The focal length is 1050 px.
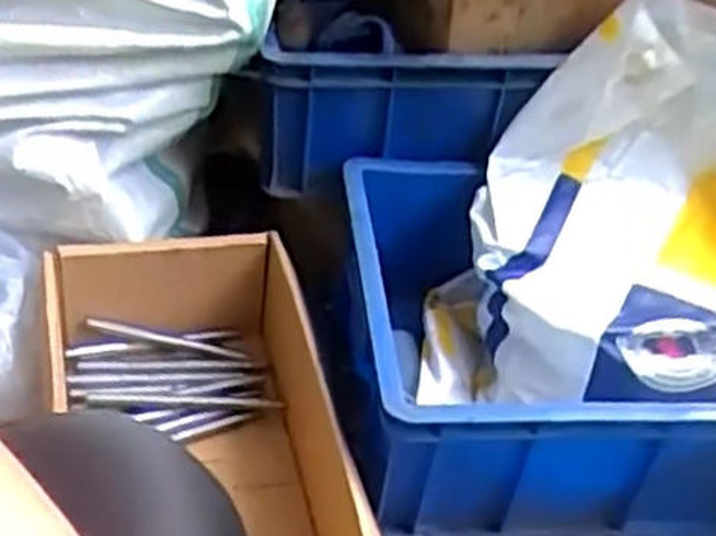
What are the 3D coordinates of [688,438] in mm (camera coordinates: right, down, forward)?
(227, 118, 745)

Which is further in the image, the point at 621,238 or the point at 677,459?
the point at 621,238

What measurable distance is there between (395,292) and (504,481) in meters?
0.253

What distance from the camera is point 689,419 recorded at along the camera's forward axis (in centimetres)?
73.1

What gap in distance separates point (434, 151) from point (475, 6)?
0.432 ft

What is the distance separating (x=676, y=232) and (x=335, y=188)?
27.4cm

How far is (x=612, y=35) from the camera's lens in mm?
805

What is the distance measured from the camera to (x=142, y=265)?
0.880 meters

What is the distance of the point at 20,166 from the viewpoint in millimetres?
820

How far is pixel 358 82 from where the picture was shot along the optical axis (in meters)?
0.845

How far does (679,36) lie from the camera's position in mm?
841

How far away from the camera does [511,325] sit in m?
0.830

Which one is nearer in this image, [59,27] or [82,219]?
[59,27]

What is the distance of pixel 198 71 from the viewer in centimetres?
82.0

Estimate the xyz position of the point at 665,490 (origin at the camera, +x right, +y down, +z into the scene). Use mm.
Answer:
(220, 160, 775)

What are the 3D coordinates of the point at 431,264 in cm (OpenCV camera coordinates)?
(6.4, -0.3, 92.8)

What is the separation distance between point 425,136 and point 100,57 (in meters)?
0.275

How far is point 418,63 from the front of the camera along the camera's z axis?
0.833 metres

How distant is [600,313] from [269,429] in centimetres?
27.9

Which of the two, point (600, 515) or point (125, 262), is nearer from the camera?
point (600, 515)

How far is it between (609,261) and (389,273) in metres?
0.211
